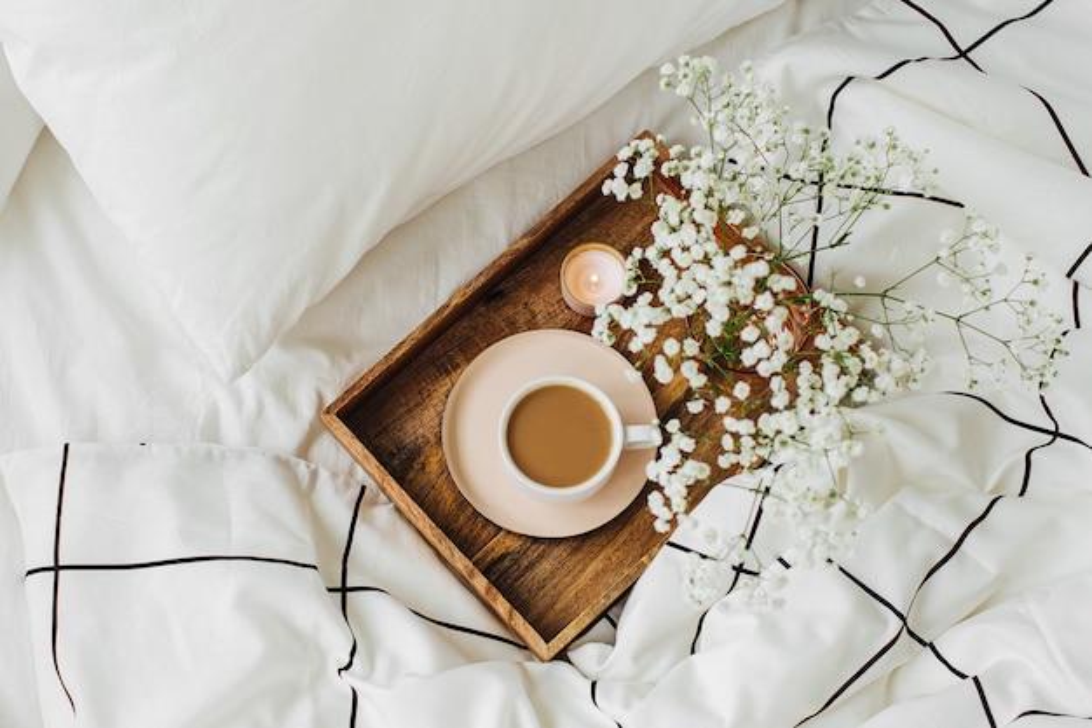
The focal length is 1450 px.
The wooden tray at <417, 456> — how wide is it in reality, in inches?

9.8 in

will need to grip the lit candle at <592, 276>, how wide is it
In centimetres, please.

4.8 cm

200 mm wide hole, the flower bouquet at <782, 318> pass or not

no

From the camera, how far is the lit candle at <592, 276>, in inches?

42.1 in

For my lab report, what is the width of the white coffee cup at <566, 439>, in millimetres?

87 mm

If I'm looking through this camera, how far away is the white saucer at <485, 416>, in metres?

1.041 m

